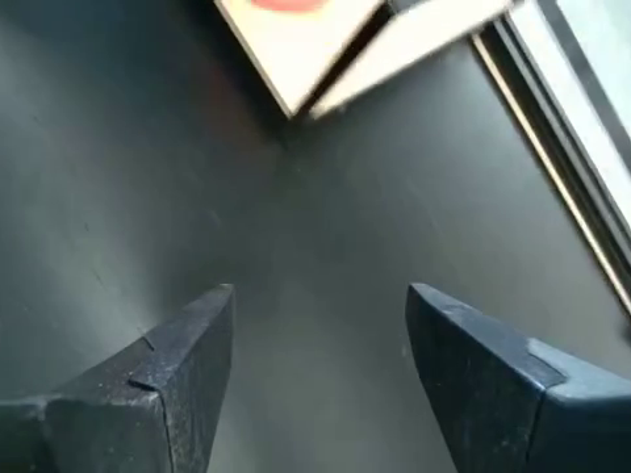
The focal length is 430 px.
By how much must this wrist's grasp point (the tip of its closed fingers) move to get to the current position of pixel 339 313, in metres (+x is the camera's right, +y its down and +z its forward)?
(0.013, 0.038, 0.205)

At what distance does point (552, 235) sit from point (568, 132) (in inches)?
3.43

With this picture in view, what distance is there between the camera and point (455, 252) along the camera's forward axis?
0.344 metres

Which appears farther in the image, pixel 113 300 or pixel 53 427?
pixel 113 300

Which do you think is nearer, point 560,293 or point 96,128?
point 96,128

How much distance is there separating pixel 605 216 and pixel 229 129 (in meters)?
0.316

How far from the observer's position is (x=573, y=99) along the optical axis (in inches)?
14.76

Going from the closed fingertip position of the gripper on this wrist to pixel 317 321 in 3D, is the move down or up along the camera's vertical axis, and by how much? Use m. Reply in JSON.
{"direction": "down", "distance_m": 0.043}

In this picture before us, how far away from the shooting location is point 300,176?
31.7cm

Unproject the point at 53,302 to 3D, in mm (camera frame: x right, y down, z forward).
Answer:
(-170, 43, 266)

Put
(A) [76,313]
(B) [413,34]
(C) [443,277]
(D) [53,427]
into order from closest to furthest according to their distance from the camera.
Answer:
(D) [53,427] < (A) [76,313] < (B) [413,34] < (C) [443,277]

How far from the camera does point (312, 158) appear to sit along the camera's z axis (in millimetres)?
321

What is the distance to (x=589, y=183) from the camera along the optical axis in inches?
14.35

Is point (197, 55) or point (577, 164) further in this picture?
point (577, 164)

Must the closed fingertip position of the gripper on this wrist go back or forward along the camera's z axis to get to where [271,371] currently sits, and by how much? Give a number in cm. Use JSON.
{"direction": "forward", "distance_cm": 18.8}

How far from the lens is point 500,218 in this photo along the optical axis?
35.7 centimetres

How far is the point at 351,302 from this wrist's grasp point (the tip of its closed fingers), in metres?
0.212

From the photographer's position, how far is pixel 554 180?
374 mm

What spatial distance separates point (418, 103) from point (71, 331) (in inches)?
12.01

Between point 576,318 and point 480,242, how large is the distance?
10.7 cm

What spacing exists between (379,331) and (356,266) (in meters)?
0.051

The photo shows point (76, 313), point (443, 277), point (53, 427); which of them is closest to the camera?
point (53, 427)

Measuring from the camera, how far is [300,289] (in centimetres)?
30.9

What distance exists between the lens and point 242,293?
29.8 cm

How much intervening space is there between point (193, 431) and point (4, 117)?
29.1cm

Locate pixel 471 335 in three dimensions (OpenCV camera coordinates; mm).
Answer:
(28, 18, 78)

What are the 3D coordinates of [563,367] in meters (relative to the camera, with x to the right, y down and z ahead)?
(0.038, 0.020, 0.067)
